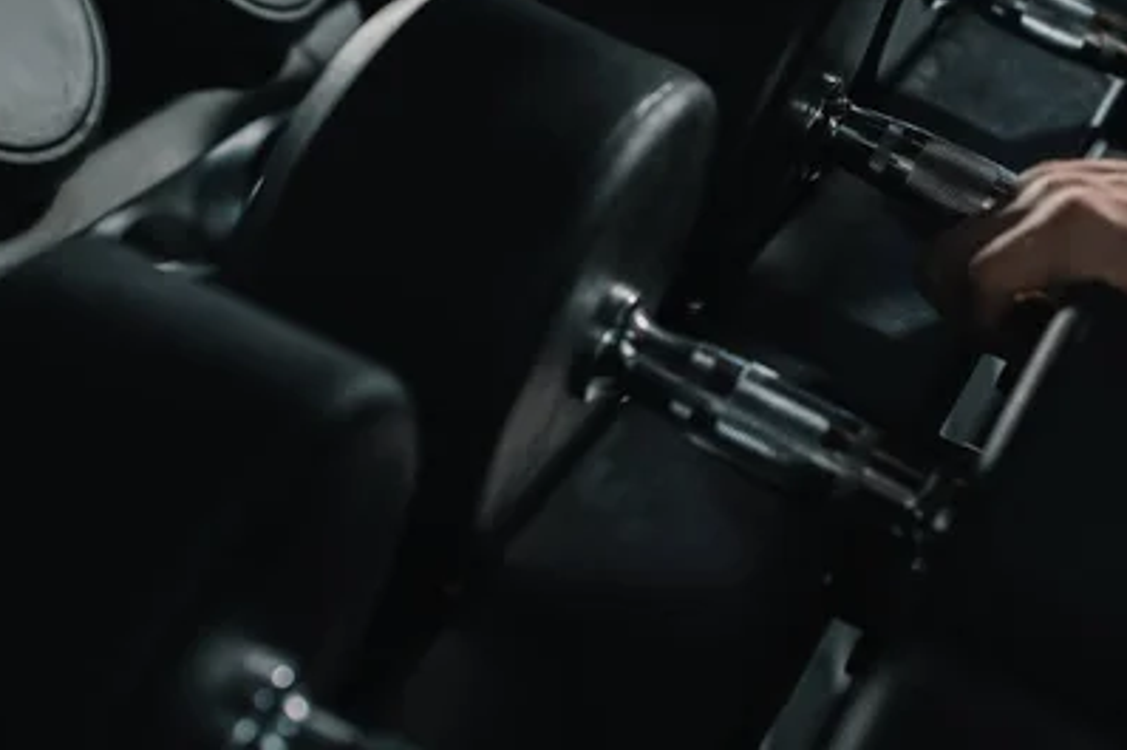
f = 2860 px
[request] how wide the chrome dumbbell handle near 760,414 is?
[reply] approx. 3.5 cm
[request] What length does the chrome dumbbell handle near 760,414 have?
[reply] approx. 13.4 cm
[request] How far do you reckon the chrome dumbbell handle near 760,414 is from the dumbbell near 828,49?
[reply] approx. 18.3 cm
